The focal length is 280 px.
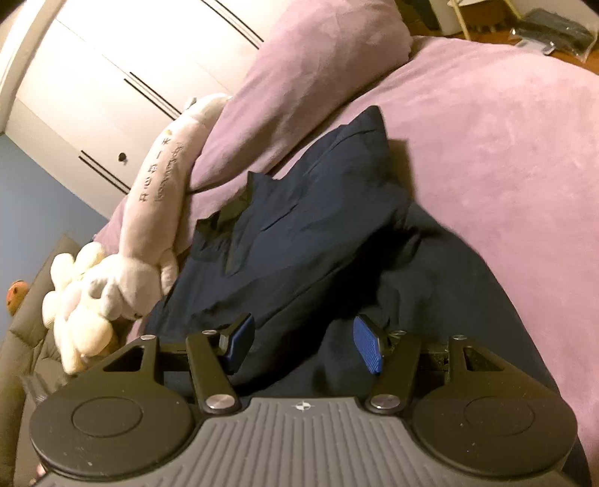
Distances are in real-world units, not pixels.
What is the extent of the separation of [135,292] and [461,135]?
2.247ft

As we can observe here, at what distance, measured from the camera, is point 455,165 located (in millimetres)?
219

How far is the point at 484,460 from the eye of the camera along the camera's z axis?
32 millimetres

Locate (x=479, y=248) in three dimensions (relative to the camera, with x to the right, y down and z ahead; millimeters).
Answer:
(120, -3, 164)

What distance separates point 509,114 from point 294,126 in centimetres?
35.7

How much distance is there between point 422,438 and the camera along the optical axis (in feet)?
0.139

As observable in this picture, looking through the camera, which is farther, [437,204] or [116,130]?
[116,130]

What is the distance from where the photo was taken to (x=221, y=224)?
1.658ft

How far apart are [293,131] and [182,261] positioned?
0.407m

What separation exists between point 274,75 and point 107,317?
627 mm

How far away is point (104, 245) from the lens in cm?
94.1

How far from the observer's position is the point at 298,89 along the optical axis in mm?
421

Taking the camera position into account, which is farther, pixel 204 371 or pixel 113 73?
pixel 113 73

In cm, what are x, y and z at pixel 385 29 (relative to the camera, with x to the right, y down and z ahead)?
(14.6, -39.5, 36.0)

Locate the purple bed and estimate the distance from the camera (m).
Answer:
(505, 150), 0.183 m

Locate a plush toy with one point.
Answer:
[112, 277]

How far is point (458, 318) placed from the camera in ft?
0.426

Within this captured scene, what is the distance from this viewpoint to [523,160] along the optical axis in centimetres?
16.5

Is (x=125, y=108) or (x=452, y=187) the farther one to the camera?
(x=125, y=108)
